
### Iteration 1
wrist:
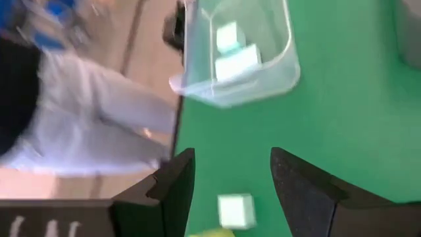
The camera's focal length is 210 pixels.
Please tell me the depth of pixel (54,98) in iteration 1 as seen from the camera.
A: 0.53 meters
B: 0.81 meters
A

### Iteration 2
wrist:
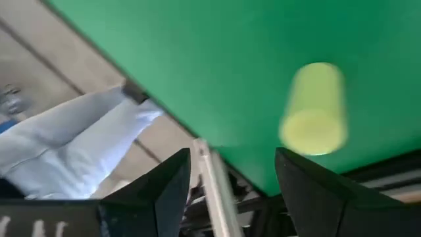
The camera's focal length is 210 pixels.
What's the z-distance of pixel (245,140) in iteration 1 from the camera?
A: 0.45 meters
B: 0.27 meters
B
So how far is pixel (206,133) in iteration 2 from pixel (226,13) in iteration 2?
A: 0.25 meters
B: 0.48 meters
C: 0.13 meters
C

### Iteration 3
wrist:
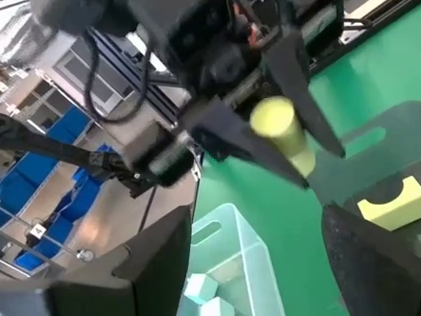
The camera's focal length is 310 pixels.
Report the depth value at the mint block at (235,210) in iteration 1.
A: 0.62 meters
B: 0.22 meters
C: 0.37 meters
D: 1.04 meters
B
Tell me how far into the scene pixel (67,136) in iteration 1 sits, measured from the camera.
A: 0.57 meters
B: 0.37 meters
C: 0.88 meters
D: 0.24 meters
A
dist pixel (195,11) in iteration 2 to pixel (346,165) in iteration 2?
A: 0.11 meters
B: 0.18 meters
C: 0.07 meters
B
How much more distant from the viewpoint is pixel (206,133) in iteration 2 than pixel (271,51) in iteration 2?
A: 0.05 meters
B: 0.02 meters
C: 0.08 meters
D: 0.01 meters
C
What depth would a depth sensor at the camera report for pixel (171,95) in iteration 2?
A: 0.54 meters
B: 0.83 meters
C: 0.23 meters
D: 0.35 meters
C
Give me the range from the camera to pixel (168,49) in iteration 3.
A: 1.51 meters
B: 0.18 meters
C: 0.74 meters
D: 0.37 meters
B
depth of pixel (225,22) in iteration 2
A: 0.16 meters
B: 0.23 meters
A
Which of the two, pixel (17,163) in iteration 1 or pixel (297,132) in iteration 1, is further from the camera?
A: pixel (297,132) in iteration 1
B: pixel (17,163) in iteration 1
B
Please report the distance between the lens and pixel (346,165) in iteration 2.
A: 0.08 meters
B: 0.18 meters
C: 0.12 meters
B
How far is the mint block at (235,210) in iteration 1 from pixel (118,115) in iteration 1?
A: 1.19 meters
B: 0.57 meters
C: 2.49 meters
B
